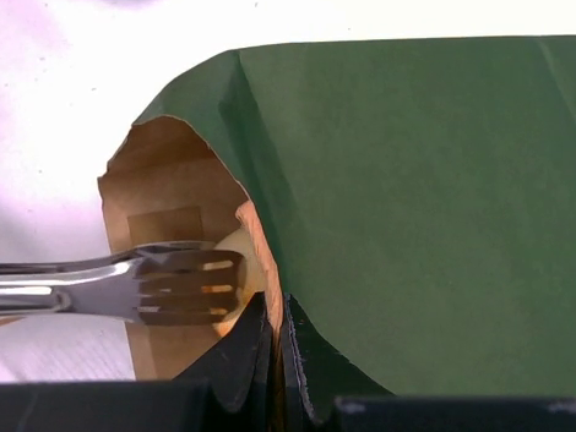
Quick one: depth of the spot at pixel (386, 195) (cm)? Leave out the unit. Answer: 20.7
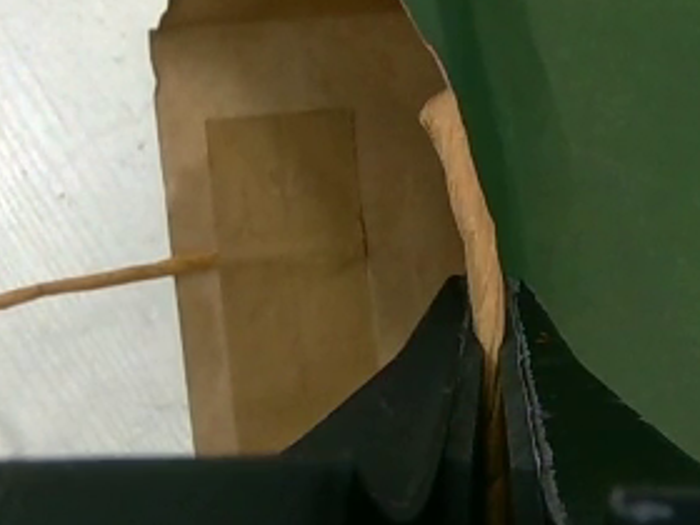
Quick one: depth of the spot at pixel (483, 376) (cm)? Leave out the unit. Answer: 11.5
